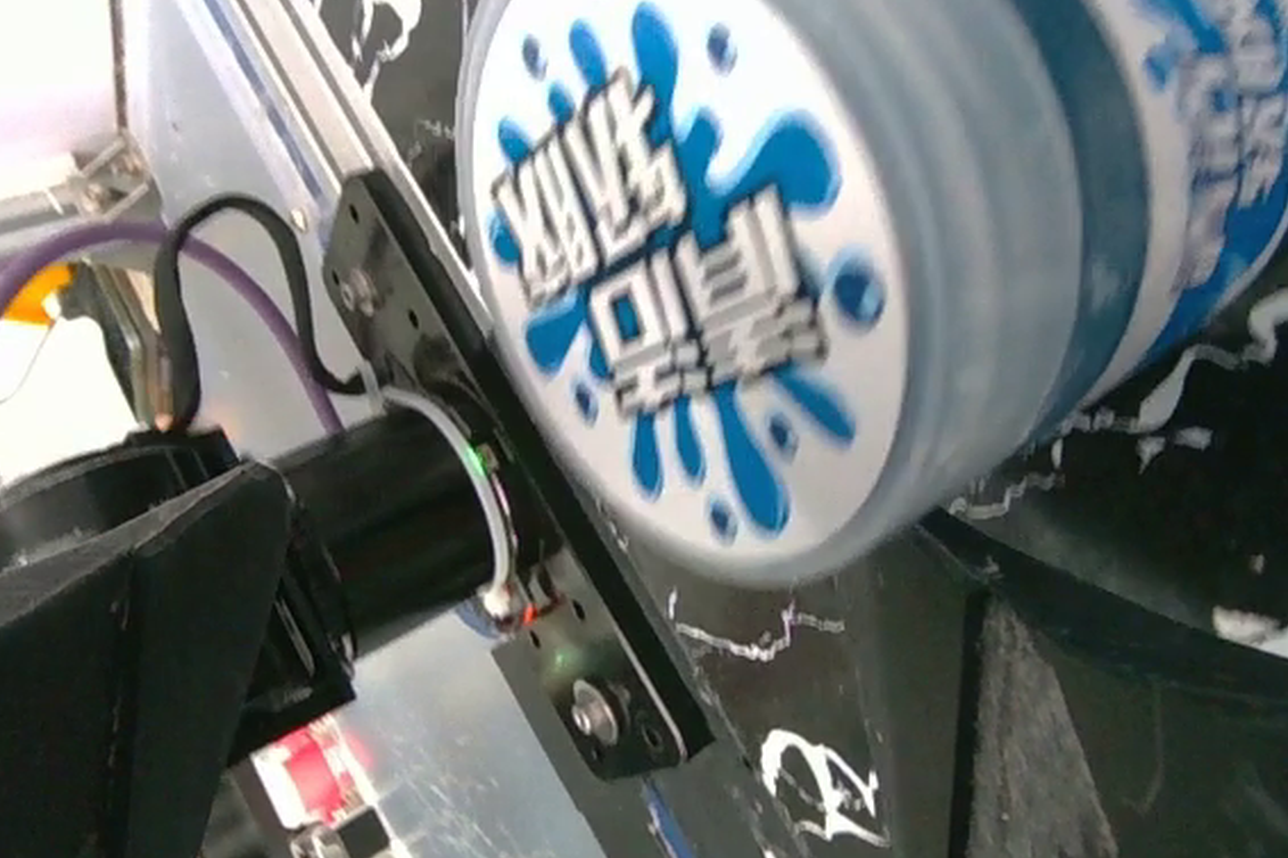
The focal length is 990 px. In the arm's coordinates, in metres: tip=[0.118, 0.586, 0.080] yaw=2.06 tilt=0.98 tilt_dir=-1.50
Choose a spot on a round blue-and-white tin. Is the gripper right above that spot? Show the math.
Round blue-and-white tin: pixel (818, 199)
Where the gripper would land: (811, 367)
Error right in the picture ≈ 0.055 m
Error up in the picture ≈ 0.065 m
Picture right, in the arm's axes = (cos(yaw), sin(yaw)) = (cos(2.06), sin(2.06)) = (-0.470, 0.883)
Picture up, in the arm's axes = (-sin(yaw), cos(yaw)) = (-0.883, -0.470)
Move = error right × picture right + error up × picture up = 0.055 × (-0.470, 0.883) + 0.065 × (-0.883, -0.470) = (-0.083, 0.018) m
Goal = tip + move = (0.118, 0.586) + (-0.083, 0.018) = (0.035, 0.604) m
Distance to move = √((-0.083)² + 0.018²) = 0.085 m
Lined up (within 0.02 m)? 0.085 ≥ 0.02, so no
